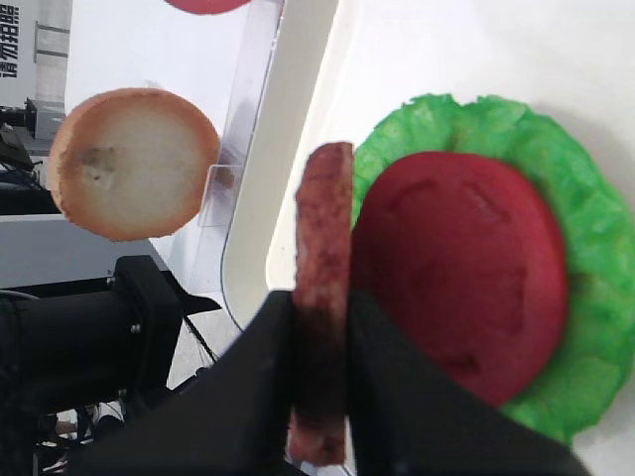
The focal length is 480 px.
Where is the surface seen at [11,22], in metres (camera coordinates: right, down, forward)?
(-1.206, -0.783, 1.900)

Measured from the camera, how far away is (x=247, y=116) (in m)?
0.291

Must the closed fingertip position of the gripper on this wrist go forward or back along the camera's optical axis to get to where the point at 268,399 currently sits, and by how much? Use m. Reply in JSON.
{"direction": "back", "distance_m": 0.049}

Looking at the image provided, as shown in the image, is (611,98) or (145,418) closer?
(145,418)

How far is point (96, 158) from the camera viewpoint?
249 millimetres

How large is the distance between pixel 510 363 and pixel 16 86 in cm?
231.1

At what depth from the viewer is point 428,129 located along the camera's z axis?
0.545ft

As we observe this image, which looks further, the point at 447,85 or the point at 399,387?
the point at 447,85

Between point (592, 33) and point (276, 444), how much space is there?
0.477 ft

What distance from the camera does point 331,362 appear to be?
10.7 centimetres

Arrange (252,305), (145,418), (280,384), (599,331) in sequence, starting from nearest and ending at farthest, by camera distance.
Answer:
(145,418) → (280,384) → (599,331) → (252,305)

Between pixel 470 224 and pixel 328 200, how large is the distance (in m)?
0.055

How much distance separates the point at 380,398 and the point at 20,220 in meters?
0.850

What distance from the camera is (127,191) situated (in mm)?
265

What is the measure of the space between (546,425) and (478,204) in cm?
6.4

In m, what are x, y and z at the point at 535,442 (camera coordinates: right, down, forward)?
(0.026, 0.026, 0.058)

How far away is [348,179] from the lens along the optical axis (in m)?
0.116

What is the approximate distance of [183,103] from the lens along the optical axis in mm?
264

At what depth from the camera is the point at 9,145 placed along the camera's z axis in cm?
92.7

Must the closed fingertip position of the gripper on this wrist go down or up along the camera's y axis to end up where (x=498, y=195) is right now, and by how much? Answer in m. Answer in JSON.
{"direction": "up", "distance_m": 0.033}

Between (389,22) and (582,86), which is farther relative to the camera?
(389,22)

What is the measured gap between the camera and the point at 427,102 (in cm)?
16.6

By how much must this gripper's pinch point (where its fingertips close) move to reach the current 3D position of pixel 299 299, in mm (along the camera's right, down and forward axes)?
(-4, -8, -15)

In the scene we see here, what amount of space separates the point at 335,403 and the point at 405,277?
0.205 feet

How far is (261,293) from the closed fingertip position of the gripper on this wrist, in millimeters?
164

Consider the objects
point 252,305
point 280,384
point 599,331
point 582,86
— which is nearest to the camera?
point 280,384

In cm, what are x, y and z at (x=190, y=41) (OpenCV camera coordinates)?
(-9.1, -12.7, 34.2)
